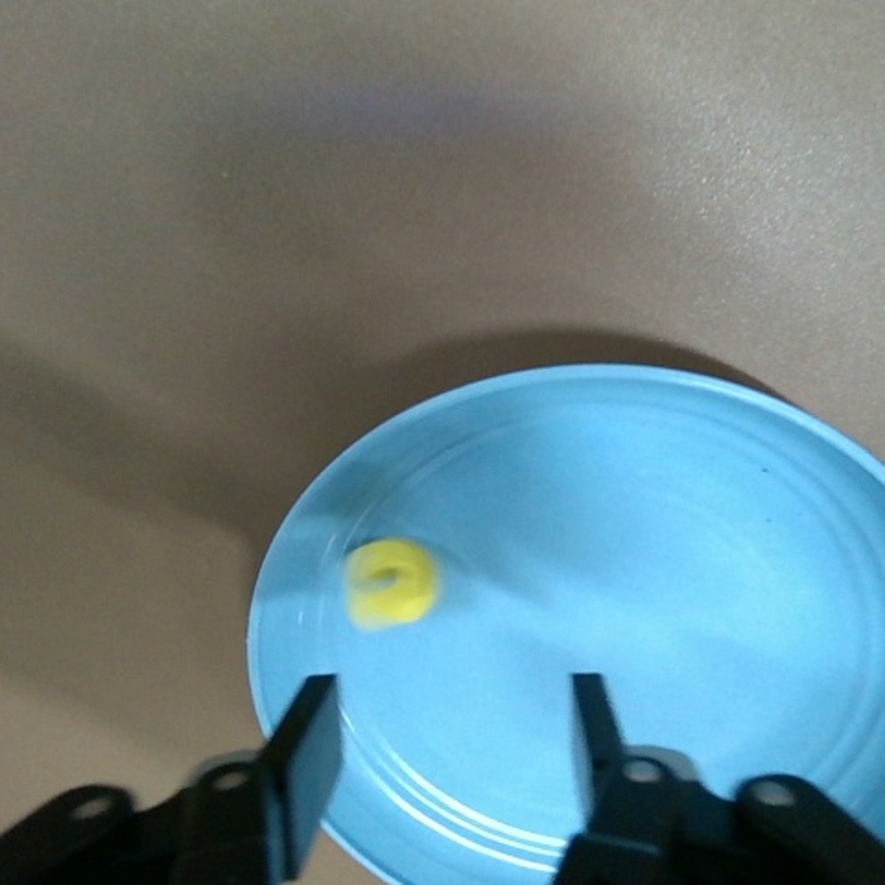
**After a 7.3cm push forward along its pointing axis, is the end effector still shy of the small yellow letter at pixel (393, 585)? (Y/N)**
N

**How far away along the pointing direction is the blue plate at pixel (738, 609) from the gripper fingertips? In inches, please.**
Still 1.5in.

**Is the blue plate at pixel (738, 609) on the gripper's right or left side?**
That's right.

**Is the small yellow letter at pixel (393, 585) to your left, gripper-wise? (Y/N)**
Y

